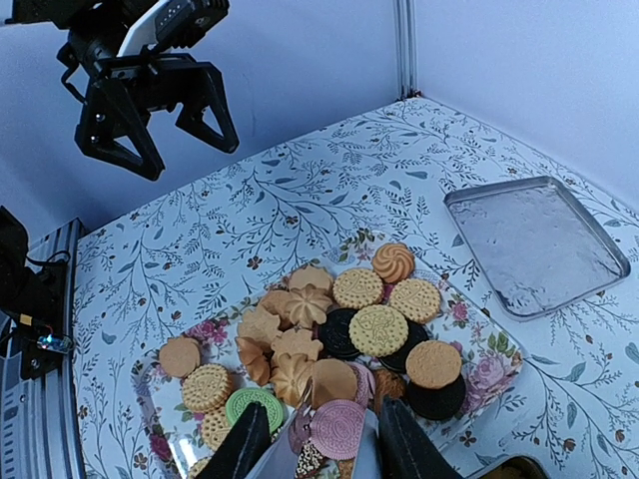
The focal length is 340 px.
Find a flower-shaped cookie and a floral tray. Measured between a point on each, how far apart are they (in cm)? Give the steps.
Flower-shaped cookie: pixel (307, 306), depth ≈ 28.6 cm
Floral tray: pixel (491, 353), depth ≈ 25.2 cm
Gap in the image plane ≈ 16.1 cm
Depth gap = 28.6 - 25.2 = 3.4 cm
Distance = √(gap in the image plane² + depth gap²) = √(16.1² + 3.4²) = 16.5 cm
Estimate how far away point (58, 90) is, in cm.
38.3
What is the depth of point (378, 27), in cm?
59.0
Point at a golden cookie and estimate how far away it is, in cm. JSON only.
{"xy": [415, 298], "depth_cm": 29.2}
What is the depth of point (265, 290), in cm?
32.3
